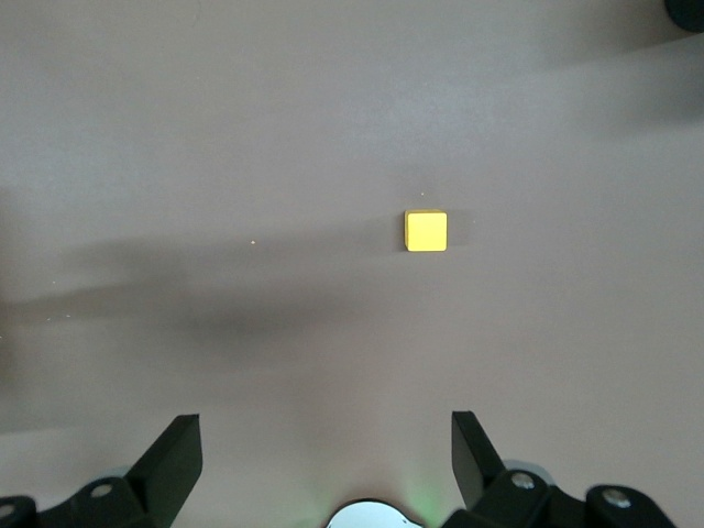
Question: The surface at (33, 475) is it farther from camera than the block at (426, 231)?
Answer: Yes.

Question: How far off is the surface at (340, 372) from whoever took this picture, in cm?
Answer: 64.8

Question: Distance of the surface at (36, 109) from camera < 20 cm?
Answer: No.

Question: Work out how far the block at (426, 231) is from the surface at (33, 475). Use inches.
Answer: 30.2

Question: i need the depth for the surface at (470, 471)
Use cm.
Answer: 12.6

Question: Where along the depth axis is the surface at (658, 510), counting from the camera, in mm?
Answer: 91

